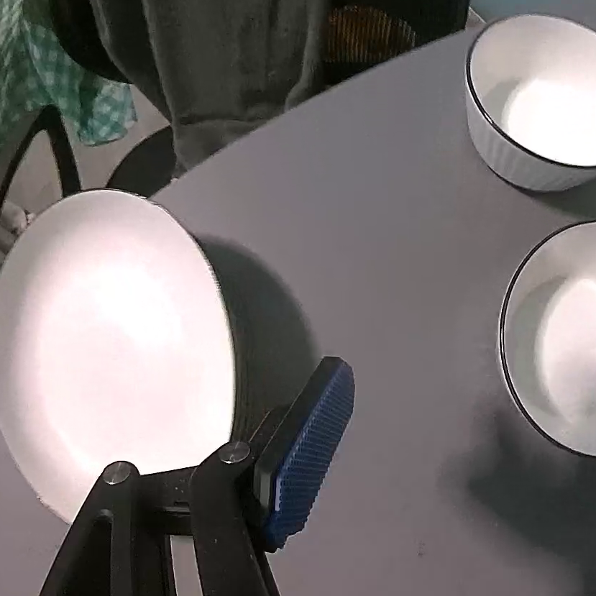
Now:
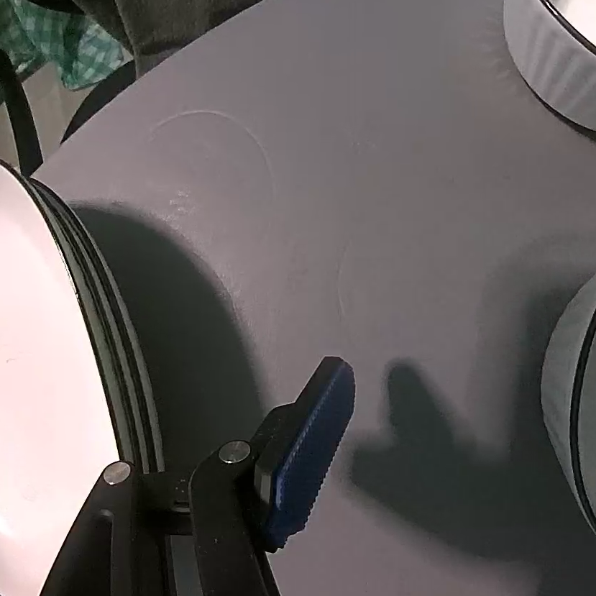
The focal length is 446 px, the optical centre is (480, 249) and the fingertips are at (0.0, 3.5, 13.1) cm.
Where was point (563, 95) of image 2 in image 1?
[504, 168]
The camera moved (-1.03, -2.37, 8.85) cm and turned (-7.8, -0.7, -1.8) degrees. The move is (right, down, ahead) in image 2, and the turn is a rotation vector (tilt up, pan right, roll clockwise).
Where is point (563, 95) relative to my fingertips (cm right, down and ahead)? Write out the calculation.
Match in image 1: (504, 168)
Lens distortion: small
Corrected for the turn = (504, 168) rotated by (7.8, 0.7, 1.8) degrees = (514, 104)
Disparity in x = 514 - 563 = -49 px
Pixels from centre = 514 - 480 = 34 px
Depth = (focal length * move right - pixels from centre * move ahead) / disparity = (446 * (-1.03) - 34 * 8.85) / (-49) = (-459.38 - 300.9) / (-49) = -760.28 / (-49) = 15.5 cm
Right of the camera: about 3.0 cm
Down from the camera: about -5.6 cm
From the fingertips = (right, down, depth) - fingertips = (3.0, -5.6, 15.5) - (0.0, 3.5, 13.1) = (3.0, -9.1, 2.4) cm
Between the fingers? no
